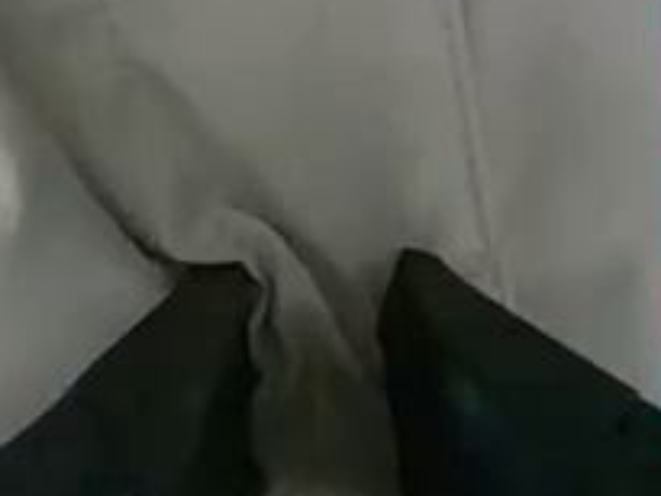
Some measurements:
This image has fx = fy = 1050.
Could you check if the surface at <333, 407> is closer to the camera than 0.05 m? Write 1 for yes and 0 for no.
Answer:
0
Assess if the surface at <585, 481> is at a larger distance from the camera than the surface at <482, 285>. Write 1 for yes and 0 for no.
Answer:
0
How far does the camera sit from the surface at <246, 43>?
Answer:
Approximately 0.103 m.
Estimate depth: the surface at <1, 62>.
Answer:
Approximately 0.103 m.
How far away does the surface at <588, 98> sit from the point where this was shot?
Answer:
Approximately 0.108 m.
